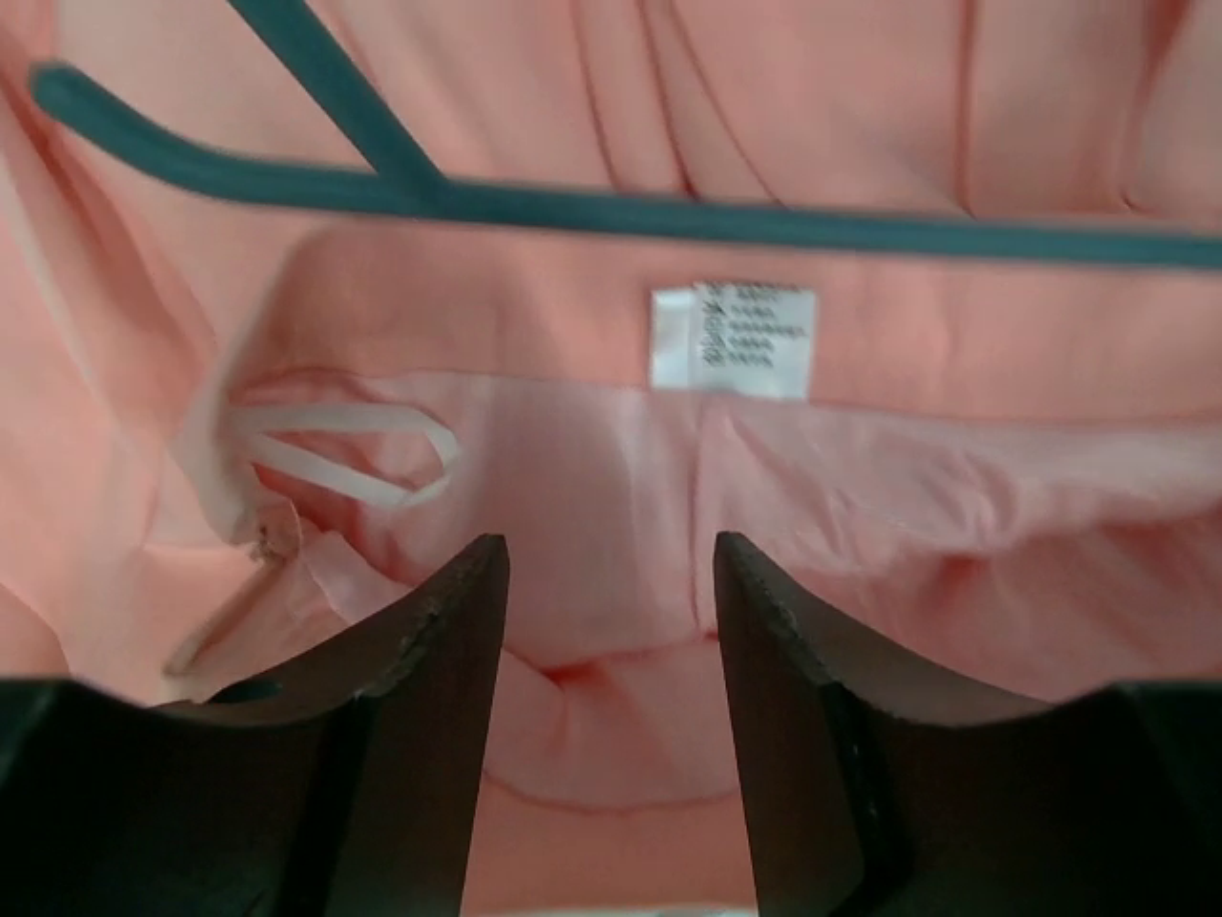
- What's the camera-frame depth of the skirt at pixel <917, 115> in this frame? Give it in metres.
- 0.196 metres or so.
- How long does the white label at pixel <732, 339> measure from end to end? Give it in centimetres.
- Around 4.5 centimetres long.
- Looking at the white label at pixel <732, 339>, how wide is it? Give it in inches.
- That'd be about 1.2 inches.
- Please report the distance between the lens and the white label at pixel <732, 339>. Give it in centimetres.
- I'd say 20.6 centimetres.
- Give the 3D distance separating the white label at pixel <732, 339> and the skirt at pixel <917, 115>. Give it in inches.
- Roughly 3.0 inches.
